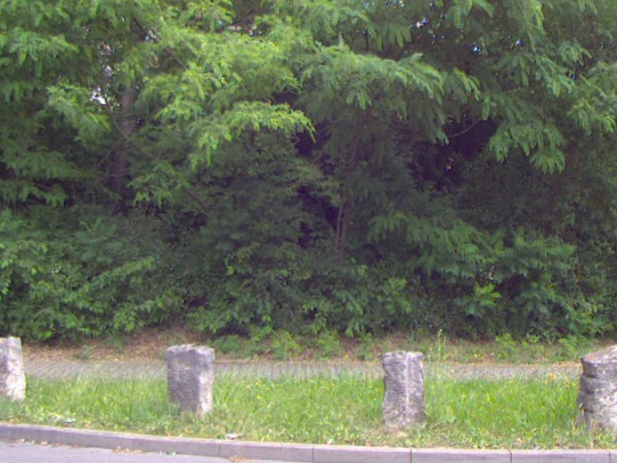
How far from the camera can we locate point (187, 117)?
1070 cm

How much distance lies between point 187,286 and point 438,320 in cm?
396

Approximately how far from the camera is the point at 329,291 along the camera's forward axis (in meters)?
13.5

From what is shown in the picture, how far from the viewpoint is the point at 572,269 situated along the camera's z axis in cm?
1326

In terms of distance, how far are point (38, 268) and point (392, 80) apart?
572 cm

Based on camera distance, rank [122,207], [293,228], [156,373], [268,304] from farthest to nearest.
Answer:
[122,207] > [293,228] > [268,304] > [156,373]

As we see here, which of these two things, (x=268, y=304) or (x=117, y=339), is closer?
(x=117, y=339)

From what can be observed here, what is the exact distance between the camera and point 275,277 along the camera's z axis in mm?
13128

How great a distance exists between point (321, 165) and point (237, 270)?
13.9 ft

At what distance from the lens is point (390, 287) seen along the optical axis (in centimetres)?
1294

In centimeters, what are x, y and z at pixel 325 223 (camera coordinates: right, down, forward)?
(32, -12, 1662)

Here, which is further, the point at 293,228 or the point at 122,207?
the point at 122,207

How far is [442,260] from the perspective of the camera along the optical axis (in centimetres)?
1256

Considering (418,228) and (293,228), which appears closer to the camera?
(418,228)

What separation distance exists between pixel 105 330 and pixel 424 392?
20.5 ft

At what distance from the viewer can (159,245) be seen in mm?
13951

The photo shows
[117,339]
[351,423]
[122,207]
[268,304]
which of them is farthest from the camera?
[122,207]

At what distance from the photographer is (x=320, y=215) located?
16497mm

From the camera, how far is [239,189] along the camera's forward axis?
45.8 feet

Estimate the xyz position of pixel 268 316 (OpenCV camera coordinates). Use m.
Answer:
(-0.60, 1.22, 13.01)

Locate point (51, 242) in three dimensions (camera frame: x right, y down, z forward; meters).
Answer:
(-3.81, 0.16, 12.94)

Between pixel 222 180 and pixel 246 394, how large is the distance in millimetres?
8862

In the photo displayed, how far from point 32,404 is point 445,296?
7.12 m
